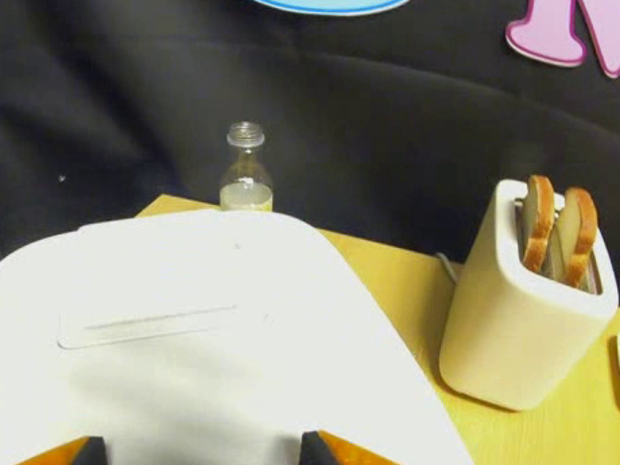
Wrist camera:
Q1. Say whether point (194, 30) sits closer to the lens than point (28, 170) does. (yes/no)
A1. yes

Q2. What distance is point (434, 360) from the camera at?
A2. ~42.9 cm

Q3. Measure how much further back point (477, 154) is relative to point (547, 390).
A3. ~19.2 cm

Q4. Is point (18, 228) further back in the scene than point (337, 150)? (yes/no)
A4. yes

Q5. dist point (434, 360) to point (18, 228)?
A5. ~75.3 cm

